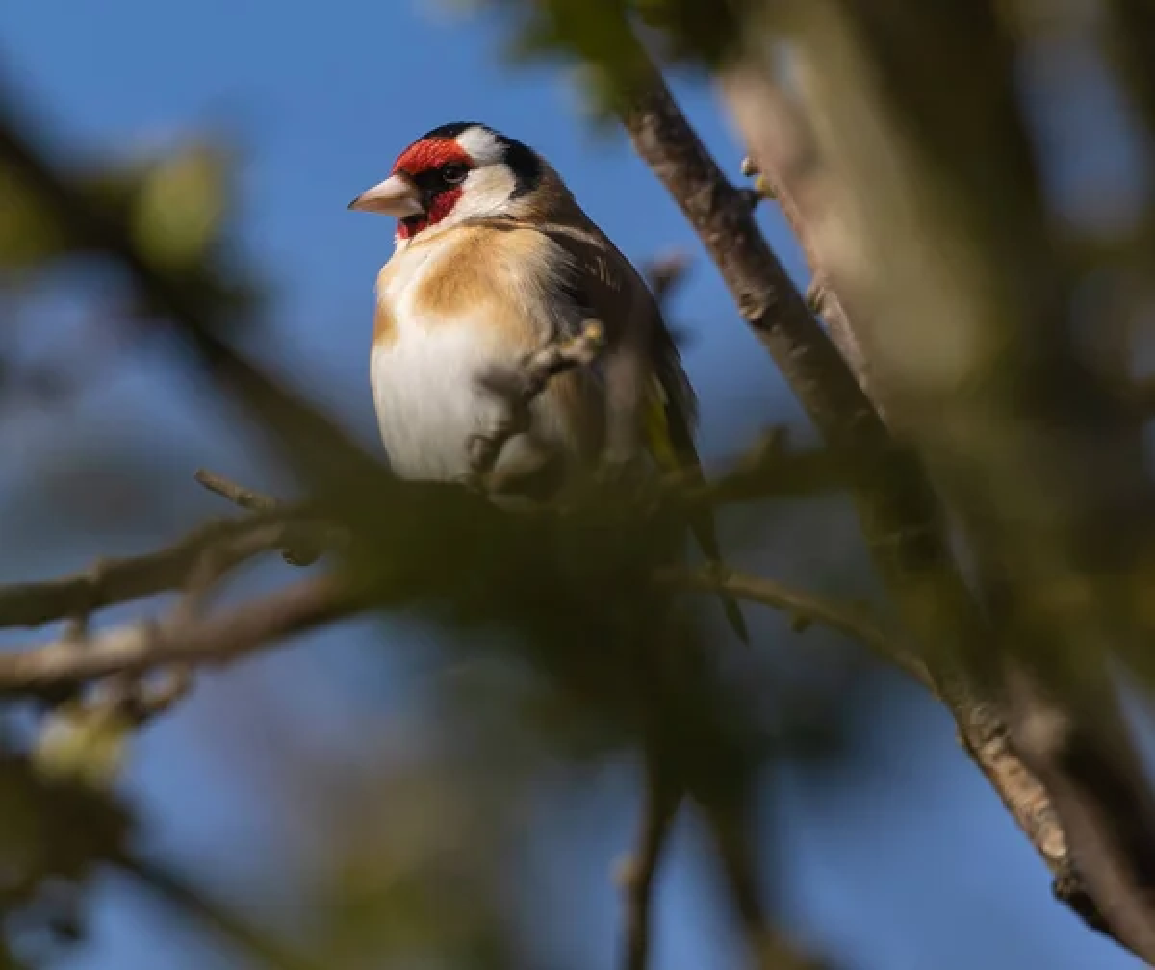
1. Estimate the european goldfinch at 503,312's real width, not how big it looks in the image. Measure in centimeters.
5 cm, roughly.
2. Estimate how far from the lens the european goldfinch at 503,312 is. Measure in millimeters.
Close to 457 mm.
